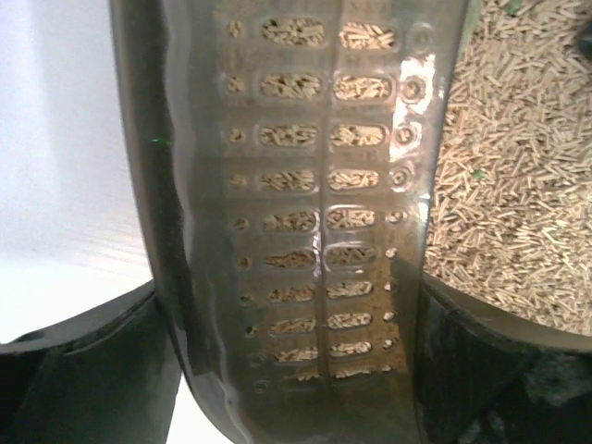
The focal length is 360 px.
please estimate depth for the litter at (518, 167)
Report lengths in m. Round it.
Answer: Around 0.15 metres.
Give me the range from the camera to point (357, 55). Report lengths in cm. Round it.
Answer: Around 7 centimetres.
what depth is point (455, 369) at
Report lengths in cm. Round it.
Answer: Around 9 centimetres.
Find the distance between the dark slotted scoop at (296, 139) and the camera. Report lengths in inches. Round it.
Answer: Around 3 inches.
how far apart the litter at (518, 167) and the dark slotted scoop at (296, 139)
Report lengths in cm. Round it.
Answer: Around 11 centimetres.
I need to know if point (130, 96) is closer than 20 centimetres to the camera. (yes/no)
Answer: Yes.
